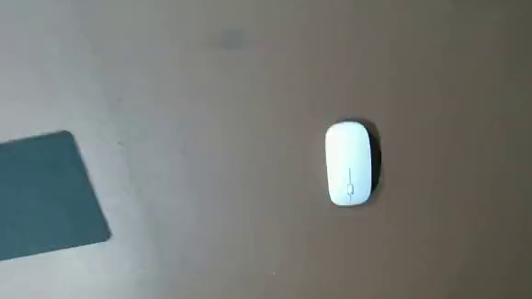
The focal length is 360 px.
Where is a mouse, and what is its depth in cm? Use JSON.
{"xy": [347, 147], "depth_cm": 46.3}
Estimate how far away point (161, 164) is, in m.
0.49
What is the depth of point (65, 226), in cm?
51.5
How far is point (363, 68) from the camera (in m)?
0.46
